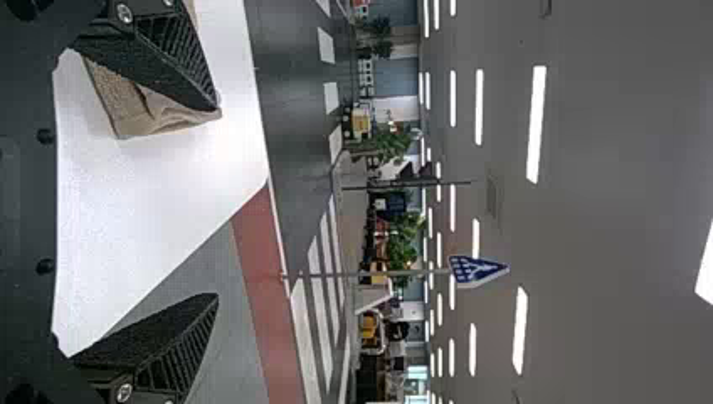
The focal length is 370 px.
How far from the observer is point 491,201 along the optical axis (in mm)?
5894

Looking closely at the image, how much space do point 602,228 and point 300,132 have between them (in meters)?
3.345

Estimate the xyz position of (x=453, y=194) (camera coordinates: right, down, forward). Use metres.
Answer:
(2.222, -0.149, 8.906)

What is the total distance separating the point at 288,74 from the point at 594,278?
3660 mm

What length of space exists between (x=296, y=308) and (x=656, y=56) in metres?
3.588

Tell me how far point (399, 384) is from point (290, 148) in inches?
344.79

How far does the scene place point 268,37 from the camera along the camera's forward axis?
3482 millimetres

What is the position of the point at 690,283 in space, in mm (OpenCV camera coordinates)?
(1847, 467, 2037)

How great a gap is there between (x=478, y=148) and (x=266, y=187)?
461.6 cm

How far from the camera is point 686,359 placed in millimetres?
2106

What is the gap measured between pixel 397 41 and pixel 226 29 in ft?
48.791

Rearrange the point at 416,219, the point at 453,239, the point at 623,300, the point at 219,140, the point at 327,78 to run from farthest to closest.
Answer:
the point at 416,219 > the point at 453,239 > the point at 327,78 > the point at 623,300 > the point at 219,140

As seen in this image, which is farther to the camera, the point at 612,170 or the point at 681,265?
the point at 612,170

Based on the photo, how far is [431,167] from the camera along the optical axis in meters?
6.857

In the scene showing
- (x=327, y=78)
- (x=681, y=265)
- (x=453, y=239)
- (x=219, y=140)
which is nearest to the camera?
(x=219, y=140)

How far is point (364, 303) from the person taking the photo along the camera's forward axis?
24.846ft

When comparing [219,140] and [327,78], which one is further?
[327,78]

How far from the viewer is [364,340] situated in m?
8.720

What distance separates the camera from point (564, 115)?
339.0 centimetres

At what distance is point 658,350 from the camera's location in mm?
2320

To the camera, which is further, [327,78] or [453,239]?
[453,239]

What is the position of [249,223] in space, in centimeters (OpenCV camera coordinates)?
(-84.0, 16.8, 273.2)

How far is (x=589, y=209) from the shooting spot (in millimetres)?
3041
